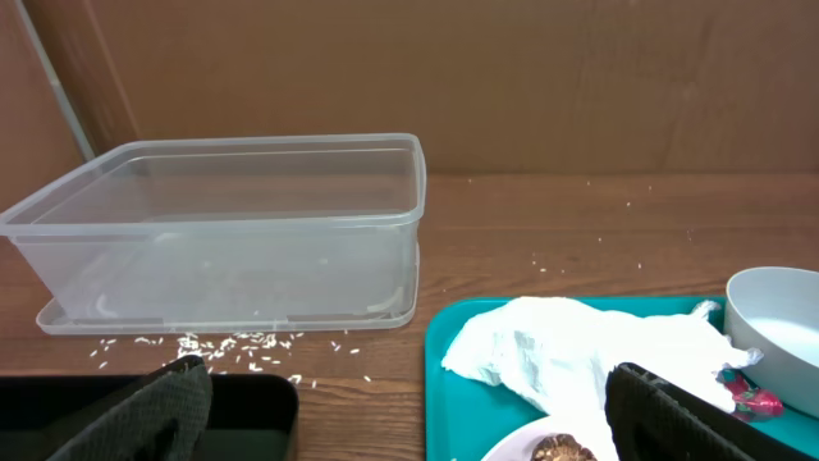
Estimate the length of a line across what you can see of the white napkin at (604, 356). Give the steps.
Physical size ~ 20.0 cm
Edge pixels: (447, 353), (758, 360)
Apparent size = sqrt((758 - 447)**2 + (360 - 353)**2) = 311 px
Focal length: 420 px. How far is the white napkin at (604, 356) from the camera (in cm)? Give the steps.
Depth = focal length * physical size / apparent size = 420 * 20.0 / 311 = 27.0 cm
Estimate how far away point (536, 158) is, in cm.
59.7
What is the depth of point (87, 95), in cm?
59.1
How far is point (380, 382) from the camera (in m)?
0.294
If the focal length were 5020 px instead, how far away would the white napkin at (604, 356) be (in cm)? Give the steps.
Depth = focal length * physical size / apparent size = 5020 * 20.0 / 311 = 322.8 cm
